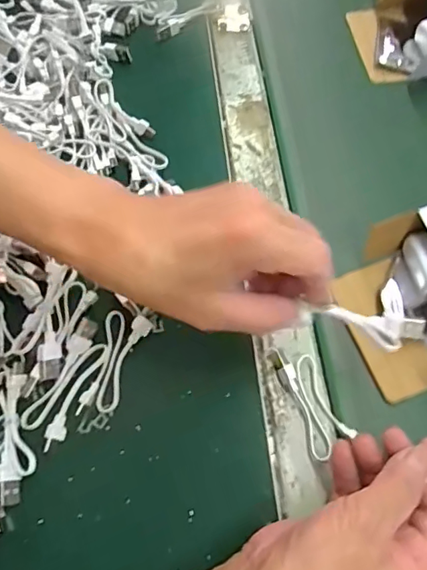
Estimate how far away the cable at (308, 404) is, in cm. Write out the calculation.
Endpoints: (269, 350), (330, 455)
True size ≈ 7.9 cm
Size in the image = √((330 - 269)² + (455 - 350)²) = 121 px
Focal length ≈ 490 px
Depth = focal length · true size / size in the image = 490 · 7.9 / 121 = 32.0 cm
